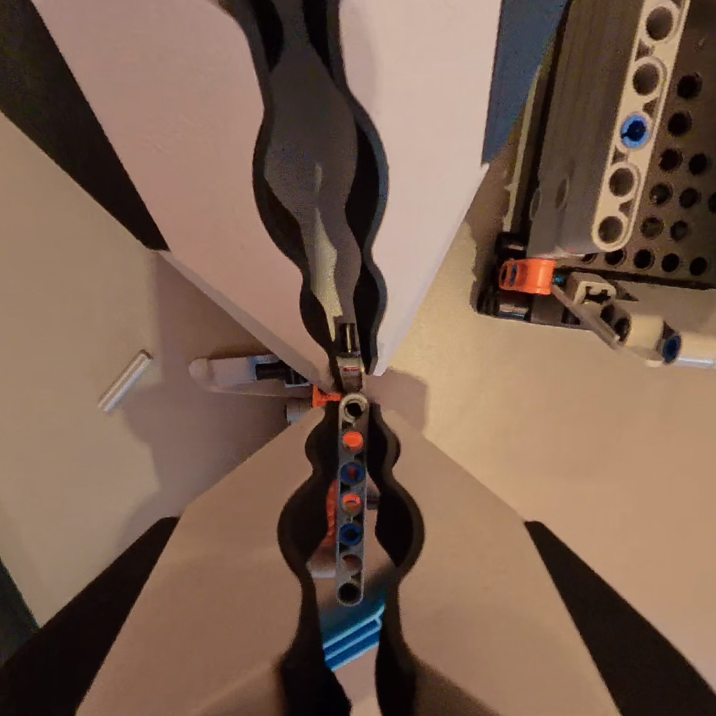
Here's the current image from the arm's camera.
what is distance of the grey holed beam near (350, 509) to the camera
Give it in cm. No need to be exact. Number only. -> 13
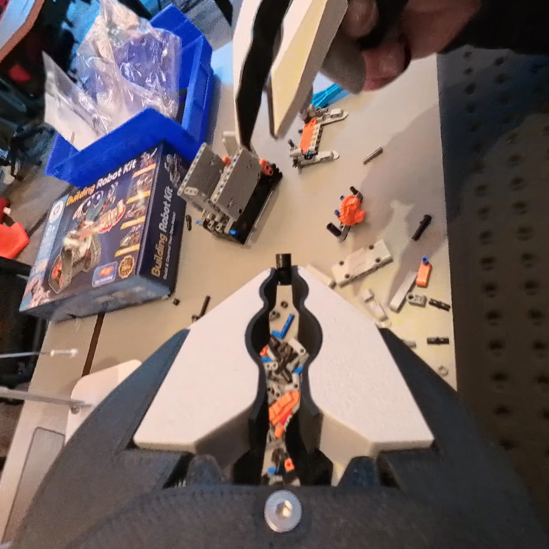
what is distance of the small black pin near (283, 260) to the camera
Give it in cm. No need to be exact. Number only. -> 14
